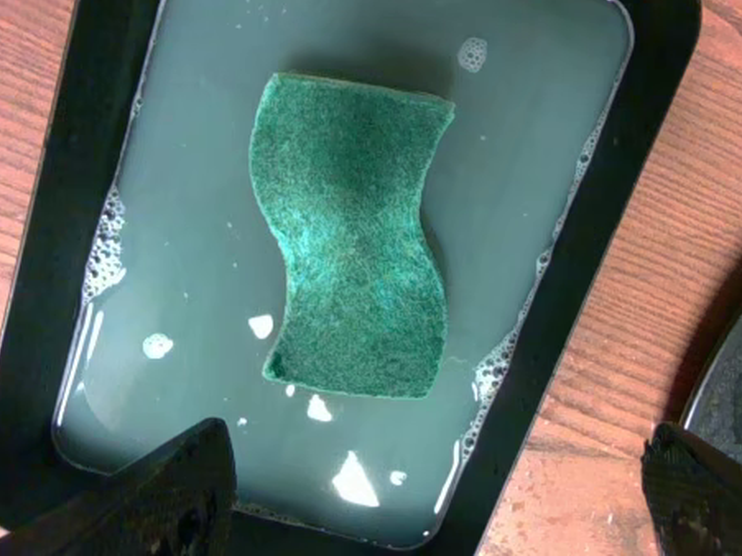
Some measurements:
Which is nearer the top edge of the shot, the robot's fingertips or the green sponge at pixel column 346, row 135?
the green sponge at pixel column 346, row 135
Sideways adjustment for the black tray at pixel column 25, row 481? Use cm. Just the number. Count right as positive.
-16.3
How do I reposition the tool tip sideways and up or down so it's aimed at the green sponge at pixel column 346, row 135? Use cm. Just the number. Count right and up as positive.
(-2.9, 3.3)
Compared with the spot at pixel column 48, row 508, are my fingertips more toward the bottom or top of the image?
top
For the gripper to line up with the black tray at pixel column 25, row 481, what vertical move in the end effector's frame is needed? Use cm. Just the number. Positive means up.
-9.8
